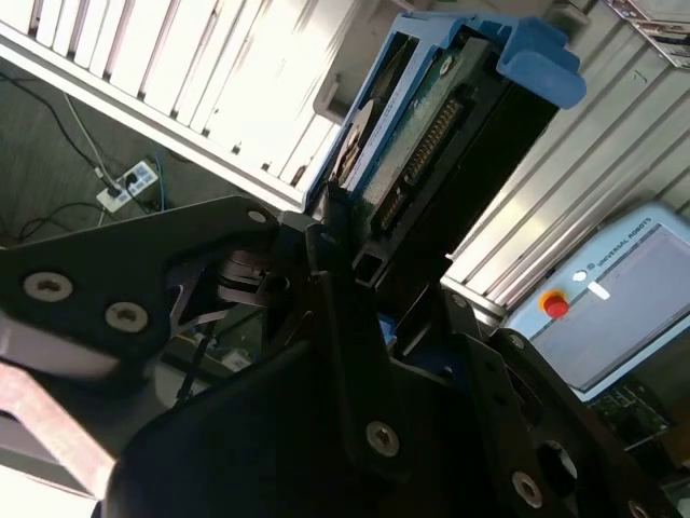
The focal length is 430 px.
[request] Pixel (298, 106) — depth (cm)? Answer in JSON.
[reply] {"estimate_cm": 49.0}
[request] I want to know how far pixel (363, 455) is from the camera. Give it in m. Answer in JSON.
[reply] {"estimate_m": 0.061}
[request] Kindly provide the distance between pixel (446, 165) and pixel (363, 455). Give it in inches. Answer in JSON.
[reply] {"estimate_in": 3.0}
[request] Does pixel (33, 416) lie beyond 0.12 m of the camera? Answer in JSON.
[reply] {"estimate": false}
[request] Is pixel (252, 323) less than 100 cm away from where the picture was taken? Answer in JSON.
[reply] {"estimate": false}
